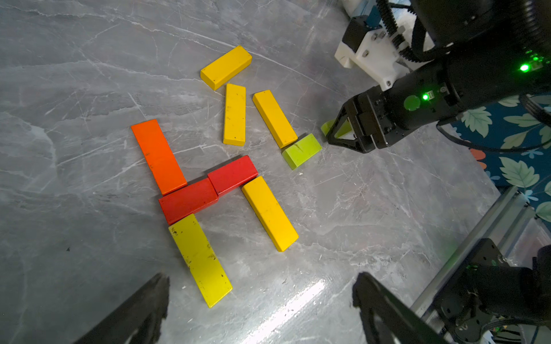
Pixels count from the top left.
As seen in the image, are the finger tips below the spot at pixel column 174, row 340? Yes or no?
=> No.
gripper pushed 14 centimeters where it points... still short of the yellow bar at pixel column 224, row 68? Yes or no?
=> Yes
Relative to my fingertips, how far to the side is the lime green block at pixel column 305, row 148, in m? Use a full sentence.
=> Compared with the fingertips, the lime green block at pixel column 305, row 148 sits off to the side by 0.060 meters right.
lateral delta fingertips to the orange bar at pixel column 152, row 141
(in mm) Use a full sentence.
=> The TCP must translate sideways to align with the orange bar at pixel column 152, row 141, by 136 millimeters left.
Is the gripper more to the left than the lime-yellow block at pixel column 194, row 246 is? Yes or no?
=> No
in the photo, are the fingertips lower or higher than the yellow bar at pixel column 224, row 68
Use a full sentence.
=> The fingertips are lower in the photo.
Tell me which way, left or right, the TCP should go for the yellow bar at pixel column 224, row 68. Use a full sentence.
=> Relative to my fingers, the yellow bar at pixel column 224, row 68 is on my left.
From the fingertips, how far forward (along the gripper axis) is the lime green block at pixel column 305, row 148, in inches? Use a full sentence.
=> The gripper's remaining advance to be level with the lime green block at pixel column 305, row 148 is 8.6 inches.
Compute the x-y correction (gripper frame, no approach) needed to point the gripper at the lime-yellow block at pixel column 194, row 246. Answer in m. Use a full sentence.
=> The alignment correction needed for the lime-yellow block at pixel column 194, row 246 in the gripper's own frame is 0.078 meters left and 0.073 meters down.
